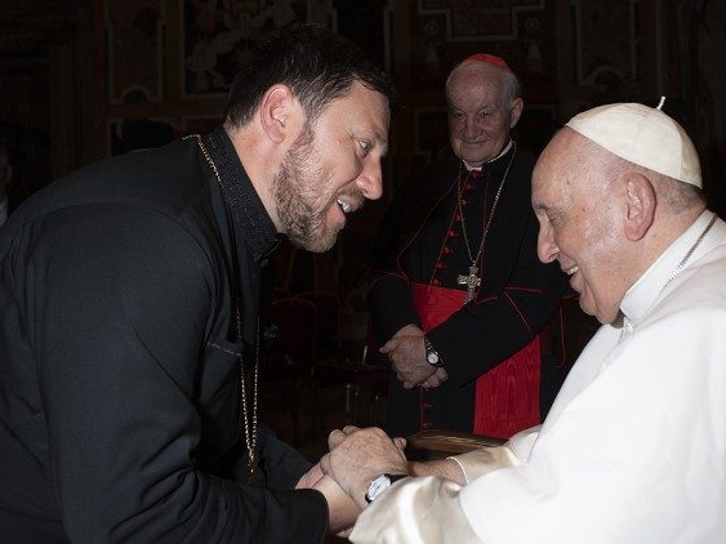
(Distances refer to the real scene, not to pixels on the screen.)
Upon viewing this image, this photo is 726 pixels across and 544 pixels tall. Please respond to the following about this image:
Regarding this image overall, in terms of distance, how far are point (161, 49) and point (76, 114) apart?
116cm

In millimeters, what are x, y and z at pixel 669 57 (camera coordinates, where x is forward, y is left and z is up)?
(8380, -2887, 2020)

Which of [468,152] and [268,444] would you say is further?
[468,152]

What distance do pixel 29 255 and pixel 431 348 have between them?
204 cm

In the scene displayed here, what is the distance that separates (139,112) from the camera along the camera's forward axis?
31.4ft

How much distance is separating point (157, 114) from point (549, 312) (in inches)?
272

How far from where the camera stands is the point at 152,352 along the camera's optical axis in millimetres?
1456

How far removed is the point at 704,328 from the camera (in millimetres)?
1594

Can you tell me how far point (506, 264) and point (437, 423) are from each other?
0.70 metres

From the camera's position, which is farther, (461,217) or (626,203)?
(461,217)

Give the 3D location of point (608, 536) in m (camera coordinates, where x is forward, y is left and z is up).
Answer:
(1.51, -0.41, -0.45)

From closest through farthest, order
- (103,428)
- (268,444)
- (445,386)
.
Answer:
(103,428)
(268,444)
(445,386)

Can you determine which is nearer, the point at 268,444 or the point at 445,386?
the point at 268,444

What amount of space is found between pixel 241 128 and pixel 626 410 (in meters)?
0.98

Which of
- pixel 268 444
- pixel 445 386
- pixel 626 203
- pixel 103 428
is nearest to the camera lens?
pixel 103 428

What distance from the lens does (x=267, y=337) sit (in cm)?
219

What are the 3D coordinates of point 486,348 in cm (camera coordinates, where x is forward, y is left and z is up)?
(338, -47, -29)

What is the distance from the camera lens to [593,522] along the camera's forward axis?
151cm

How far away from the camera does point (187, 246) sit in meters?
1.53

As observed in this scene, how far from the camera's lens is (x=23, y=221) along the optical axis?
5.34 ft

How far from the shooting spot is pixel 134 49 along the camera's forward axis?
961cm

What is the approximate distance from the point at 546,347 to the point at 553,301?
22 centimetres

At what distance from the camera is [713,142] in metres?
7.43
